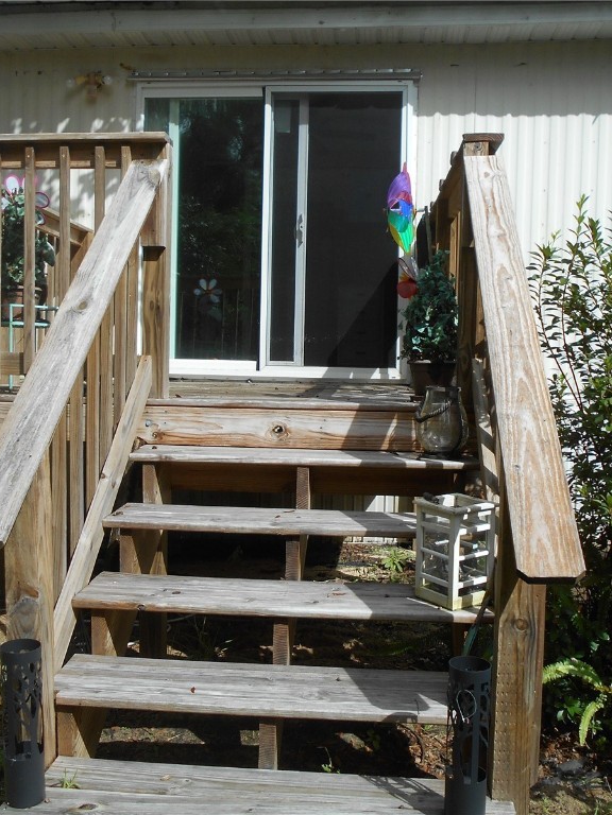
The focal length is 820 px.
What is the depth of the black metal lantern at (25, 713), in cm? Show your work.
Endpoints: (19, 638), (24, 809)
Actual size ≈ 42.1 cm
Apparent size = √((24 - 19)² + (809 - 638)²) = 171 px
Depth = focal length · actual size / apparent size = 820 · 42.1 / 171 = 201.9 cm
